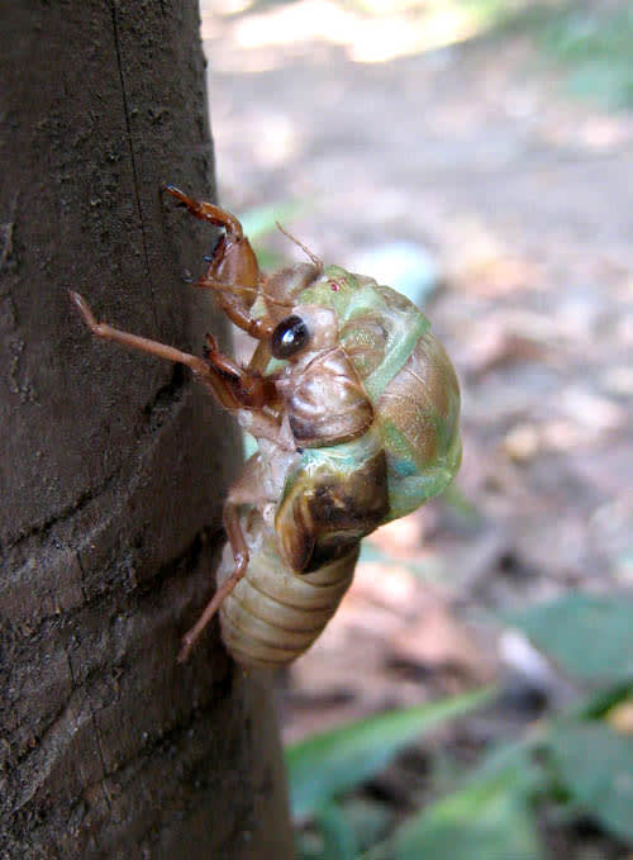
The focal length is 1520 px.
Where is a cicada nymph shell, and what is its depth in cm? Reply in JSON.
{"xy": [312, 433], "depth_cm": 11.6}
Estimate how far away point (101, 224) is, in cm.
9.3
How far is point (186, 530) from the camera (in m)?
0.106
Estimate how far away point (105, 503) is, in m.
0.097
